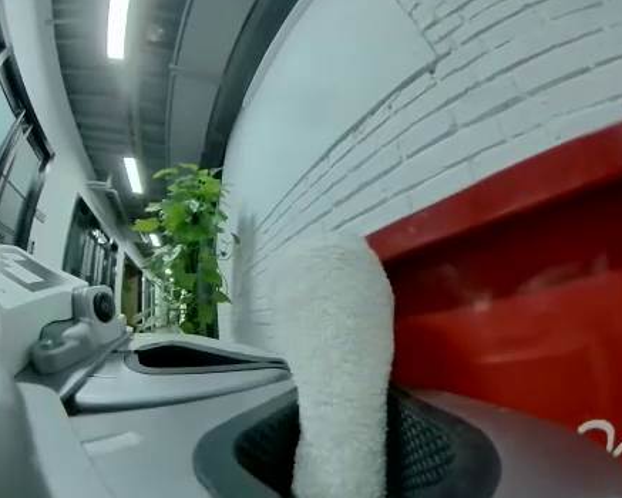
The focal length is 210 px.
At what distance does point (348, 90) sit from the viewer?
1.858 feet

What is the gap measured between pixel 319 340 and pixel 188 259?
1.316 metres

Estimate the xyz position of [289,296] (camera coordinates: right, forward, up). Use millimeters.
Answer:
(-10, 93, -21)

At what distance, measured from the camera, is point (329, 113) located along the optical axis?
0.639m

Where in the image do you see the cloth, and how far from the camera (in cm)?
[335,345], 7.4 cm

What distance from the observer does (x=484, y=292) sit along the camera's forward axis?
69mm

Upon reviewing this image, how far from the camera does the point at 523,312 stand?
54mm

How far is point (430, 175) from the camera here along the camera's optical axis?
32.9cm

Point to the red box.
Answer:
(614, 345)

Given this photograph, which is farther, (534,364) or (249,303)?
(249,303)

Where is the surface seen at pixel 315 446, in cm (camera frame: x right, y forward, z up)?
(-0.2, 6.3, -7.5)

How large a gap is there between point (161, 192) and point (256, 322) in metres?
3.246

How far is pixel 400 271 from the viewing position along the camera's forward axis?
0.109 m

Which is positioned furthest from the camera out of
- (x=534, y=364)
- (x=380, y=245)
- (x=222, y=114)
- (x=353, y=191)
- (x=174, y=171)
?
(x=222, y=114)

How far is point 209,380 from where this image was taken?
0.083 metres

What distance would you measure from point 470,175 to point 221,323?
2.297m

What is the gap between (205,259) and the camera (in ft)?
4.092

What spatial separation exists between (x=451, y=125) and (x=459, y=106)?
0.041 m

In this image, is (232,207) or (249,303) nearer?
(249,303)
